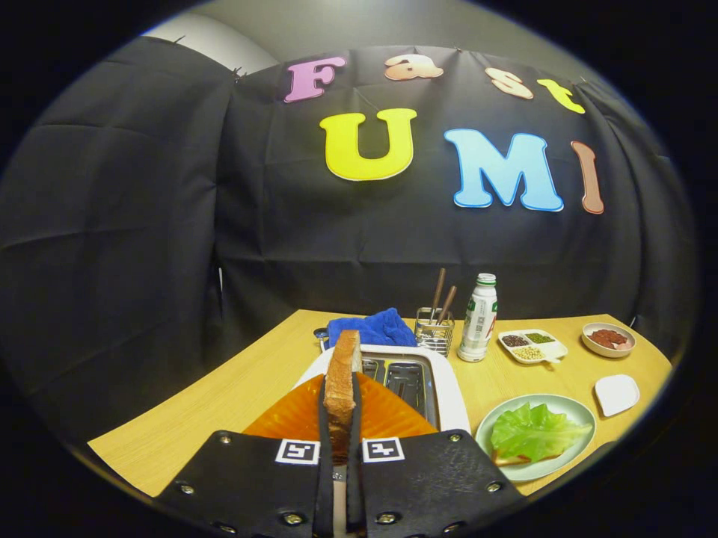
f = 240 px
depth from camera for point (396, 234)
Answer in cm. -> 68 centimetres.
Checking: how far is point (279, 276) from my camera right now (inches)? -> 31 inches.
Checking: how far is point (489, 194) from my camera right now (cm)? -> 60 centimetres.
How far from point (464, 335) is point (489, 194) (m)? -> 0.45 metres.
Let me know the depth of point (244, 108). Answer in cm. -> 72 centimetres.
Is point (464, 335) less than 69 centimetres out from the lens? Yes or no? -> Yes.
